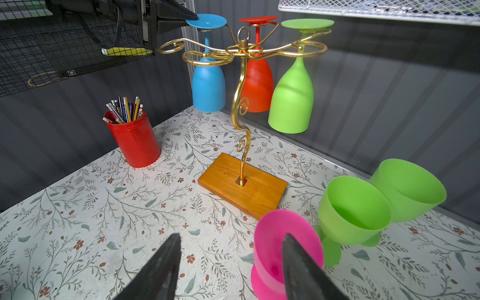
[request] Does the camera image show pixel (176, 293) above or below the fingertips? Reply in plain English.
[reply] In the camera image, pixel (176, 293) is below the fingertips.
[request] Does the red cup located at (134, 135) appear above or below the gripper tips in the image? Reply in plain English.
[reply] In the image, the red cup located at (134, 135) is above the gripper tips.
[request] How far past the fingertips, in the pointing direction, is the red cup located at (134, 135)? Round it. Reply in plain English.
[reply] To be level with the red cup located at (134, 135), the gripper must still advance 0.36 m.
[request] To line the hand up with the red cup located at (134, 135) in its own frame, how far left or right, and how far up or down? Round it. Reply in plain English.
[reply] The in-plane displacement from the gripper axis to the red cup located at (134, 135) amounts to 0.26 m to the left and 0.09 m down.
